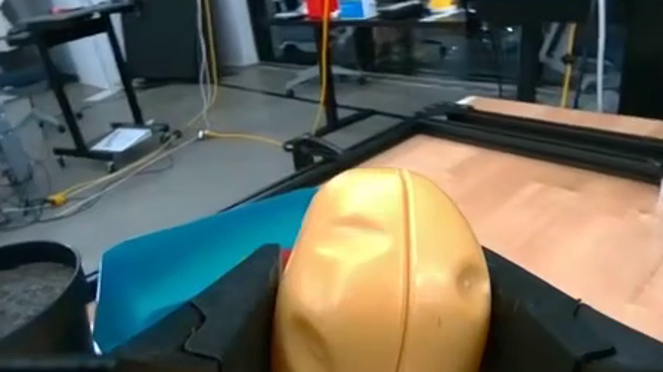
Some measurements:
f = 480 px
Which sits in front relative to the camera, the smooth tan plastic potato @ 383,307 or the point at 123,262? Answer in JSON.
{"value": "smooth tan plastic potato @ 383,307"}

From the camera, how far is the point at 232,123? I need it in centimetres. A rough figure will do. Answer in JSON.
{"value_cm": 377}

In terms of depth, which comes first from the camera: the point at 629,306 or the point at 418,59? Answer in JSON.
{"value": "point at 629,306"}

What's the length of the vector from the point at 418,59 to the smooth tan plastic potato @ 383,307? I need it in centimetres. A rough figure will do. Answer in JSON.
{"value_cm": 426}

